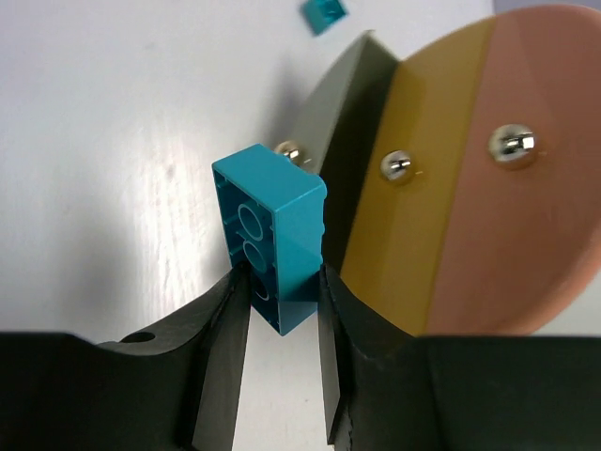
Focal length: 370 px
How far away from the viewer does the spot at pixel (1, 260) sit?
Around 0.239 metres.
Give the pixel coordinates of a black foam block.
No black foam block in view, so I can't say.
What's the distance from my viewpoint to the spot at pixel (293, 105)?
I'd estimate 0.358 metres.
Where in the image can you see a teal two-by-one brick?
(273, 229)
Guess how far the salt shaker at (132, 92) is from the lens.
I can't tell, because I don't see any salt shaker.
